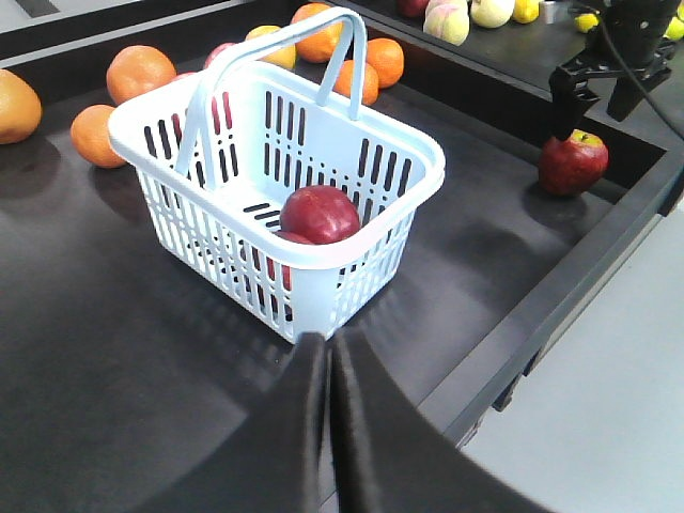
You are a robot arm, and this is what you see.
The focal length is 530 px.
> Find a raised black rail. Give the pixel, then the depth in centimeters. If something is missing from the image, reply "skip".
[599, 257], 47.4 cm
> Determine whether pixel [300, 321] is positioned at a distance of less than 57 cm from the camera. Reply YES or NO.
YES.
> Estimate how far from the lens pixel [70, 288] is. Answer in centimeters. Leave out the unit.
51.8
